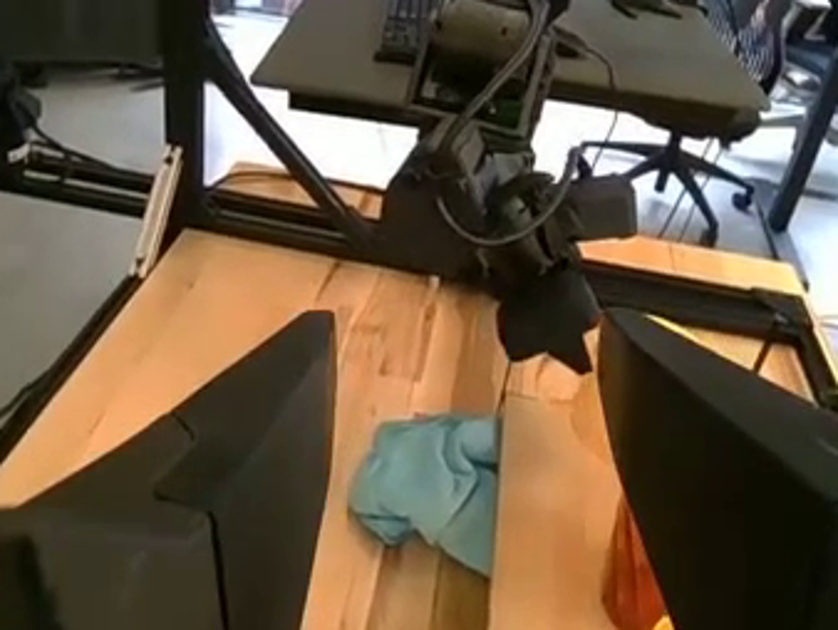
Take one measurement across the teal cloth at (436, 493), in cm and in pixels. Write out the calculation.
Real span ~ 11.5 cm
Edge pixels: (350, 490), (494, 496)
Span in the image = sqrt((494 - 350)**2 + (496 - 490)**2) = 144 px
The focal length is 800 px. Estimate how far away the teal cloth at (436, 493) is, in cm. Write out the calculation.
Depth = focal length * real span / span in the image = 800 * 11.5 / 144 = 63.9 cm
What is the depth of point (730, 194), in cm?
310.6
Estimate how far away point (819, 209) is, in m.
3.18
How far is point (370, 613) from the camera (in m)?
0.57
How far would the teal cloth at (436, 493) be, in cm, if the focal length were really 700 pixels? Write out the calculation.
Depth = focal length * real span / span in the image = 700 * 11.5 / 144 = 55.9 cm
